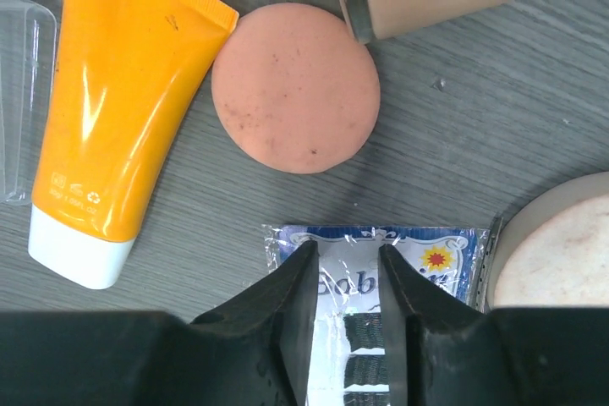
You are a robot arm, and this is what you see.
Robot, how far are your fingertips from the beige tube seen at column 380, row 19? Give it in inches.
Close to 3.5 inches.

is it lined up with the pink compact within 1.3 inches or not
No

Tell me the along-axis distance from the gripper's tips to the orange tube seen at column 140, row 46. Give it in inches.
0.8 inches along the approach axis.

